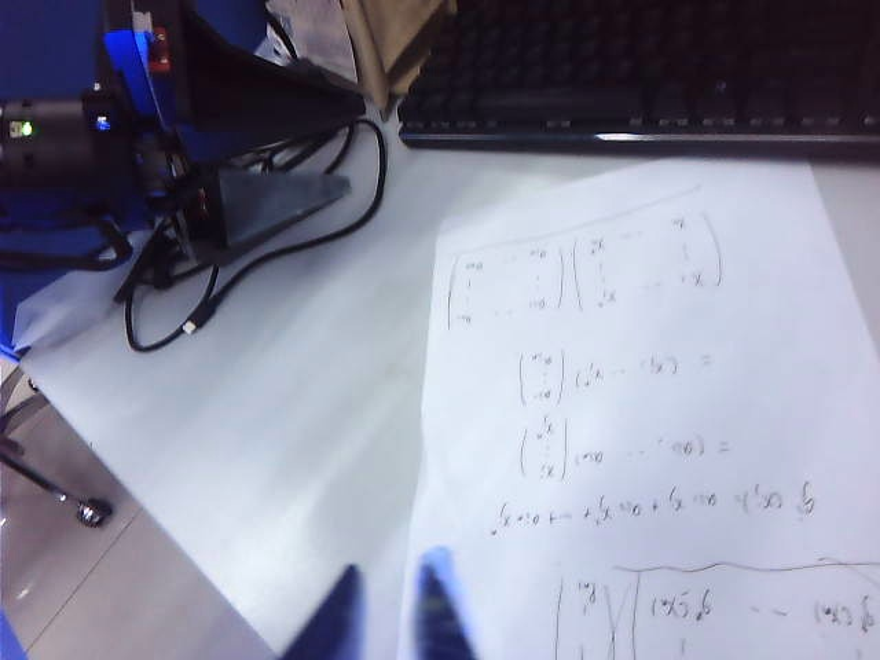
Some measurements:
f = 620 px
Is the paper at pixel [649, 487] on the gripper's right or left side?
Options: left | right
right

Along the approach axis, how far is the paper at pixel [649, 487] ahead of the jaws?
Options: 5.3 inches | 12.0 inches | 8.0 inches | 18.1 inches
5.3 inches

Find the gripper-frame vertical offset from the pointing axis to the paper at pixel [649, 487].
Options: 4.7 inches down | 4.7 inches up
4.7 inches down

